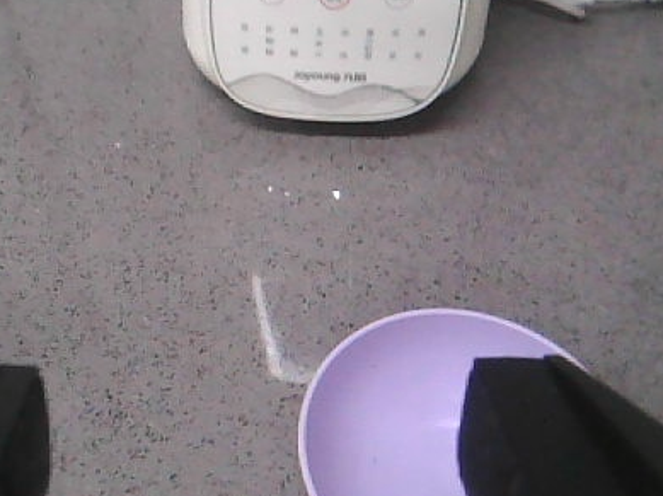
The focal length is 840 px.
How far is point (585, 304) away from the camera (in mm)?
475

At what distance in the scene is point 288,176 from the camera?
0.53m

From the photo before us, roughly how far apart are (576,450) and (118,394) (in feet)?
1.18

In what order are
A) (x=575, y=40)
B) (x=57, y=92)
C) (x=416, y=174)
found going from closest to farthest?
(x=416, y=174) < (x=57, y=92) < (x=575, y=40)

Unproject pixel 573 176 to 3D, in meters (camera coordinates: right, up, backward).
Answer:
(0.150, 0.045, -0.542)

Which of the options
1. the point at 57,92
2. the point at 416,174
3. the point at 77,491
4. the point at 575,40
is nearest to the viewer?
the point at 77,491

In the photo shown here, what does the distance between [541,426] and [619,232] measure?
0.44 meters

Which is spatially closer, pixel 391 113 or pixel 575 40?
pixel 391 113

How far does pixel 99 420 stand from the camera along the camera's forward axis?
415 mm

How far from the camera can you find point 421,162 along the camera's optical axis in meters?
0.55

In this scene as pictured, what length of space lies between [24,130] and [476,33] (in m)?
0.30

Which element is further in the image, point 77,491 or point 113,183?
point 113,183

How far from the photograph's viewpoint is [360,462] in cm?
37.8

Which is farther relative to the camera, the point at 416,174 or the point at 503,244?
the point at 416,174

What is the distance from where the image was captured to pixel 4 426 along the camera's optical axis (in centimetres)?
9.3

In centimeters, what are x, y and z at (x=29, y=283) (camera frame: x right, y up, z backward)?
(-17.1, -2.1, -47.0)

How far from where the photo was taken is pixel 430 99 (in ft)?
1.74

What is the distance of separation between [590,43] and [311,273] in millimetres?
307

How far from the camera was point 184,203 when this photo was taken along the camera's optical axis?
1.691 ft

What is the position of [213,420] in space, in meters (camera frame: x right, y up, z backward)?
(-0.058, -0.085, -0.418)

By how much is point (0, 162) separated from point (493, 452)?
49.9 centimetres

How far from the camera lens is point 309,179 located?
0.53 m

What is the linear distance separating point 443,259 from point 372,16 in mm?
147
